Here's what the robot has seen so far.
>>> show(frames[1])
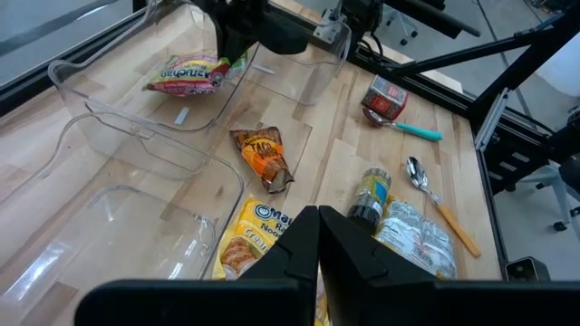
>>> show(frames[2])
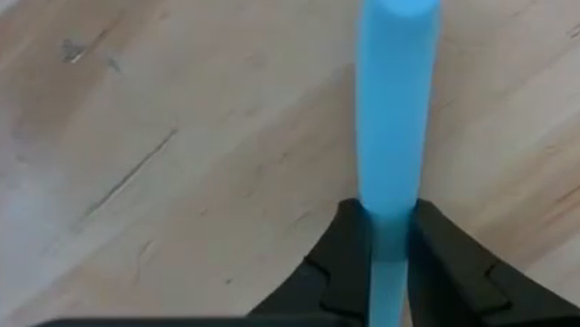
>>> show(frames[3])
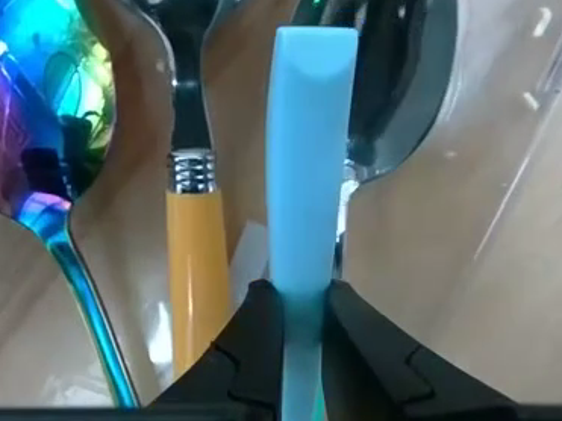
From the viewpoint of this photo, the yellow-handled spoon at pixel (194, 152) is 10.7 cm away.
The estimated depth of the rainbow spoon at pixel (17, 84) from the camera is 9.9 cm.
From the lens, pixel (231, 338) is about 7.6 cm away.
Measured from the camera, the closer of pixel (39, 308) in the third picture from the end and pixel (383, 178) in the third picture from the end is pixel (39, 308) in the third picture from the end.
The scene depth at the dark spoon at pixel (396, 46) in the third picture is 10.6 cm.
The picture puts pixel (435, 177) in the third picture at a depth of 12.9 cm.
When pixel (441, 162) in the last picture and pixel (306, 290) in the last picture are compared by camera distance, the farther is pixel (441, 162) in the last picture.
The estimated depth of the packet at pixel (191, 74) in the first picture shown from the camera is 41.6 cm.
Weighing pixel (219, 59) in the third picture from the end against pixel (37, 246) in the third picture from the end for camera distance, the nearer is pixel (37, 246) in the third picture from the end.
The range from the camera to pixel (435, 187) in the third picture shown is 13.0 cm.
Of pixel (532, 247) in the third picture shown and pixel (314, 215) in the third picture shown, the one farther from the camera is pixel (532, 247) in the third picture shown.
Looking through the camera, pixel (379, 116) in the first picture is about 60.4 cm away.
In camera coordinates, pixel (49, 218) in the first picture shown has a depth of 30.6 cm.
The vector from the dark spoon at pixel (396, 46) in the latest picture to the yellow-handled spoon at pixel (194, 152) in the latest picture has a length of 4.9 cm.
